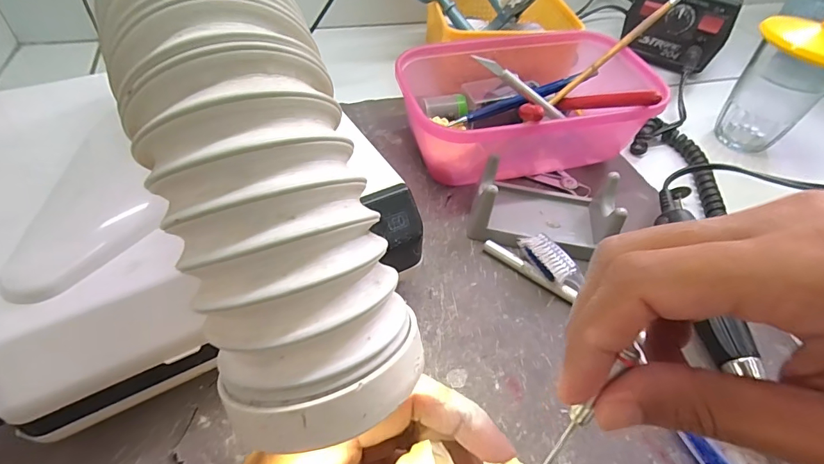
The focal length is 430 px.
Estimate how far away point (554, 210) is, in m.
0.284
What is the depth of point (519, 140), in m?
0.320
